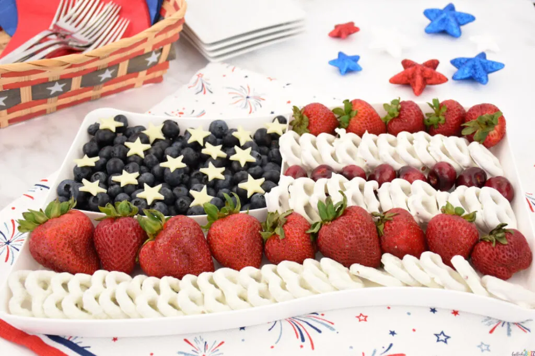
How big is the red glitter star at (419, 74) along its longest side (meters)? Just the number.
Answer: 0.05
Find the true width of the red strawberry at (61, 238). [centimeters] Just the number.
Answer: 5
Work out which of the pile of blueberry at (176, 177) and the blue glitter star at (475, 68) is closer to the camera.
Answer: pile of blueberry
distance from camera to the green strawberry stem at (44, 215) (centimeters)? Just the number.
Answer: 56
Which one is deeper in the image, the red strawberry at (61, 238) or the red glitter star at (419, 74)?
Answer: red glitter star
